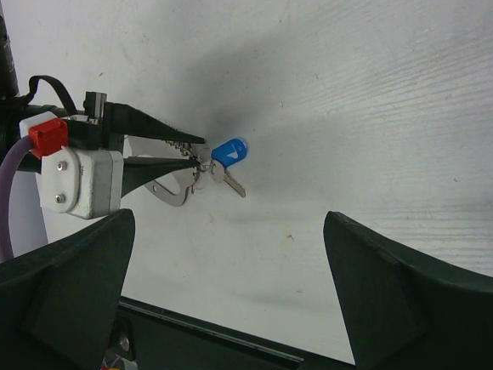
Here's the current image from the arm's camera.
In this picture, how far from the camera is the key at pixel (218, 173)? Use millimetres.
348 mm

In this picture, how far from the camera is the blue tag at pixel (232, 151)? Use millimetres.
325 mm

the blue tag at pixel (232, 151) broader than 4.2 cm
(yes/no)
No

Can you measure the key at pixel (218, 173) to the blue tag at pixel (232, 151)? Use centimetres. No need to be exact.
3 cm

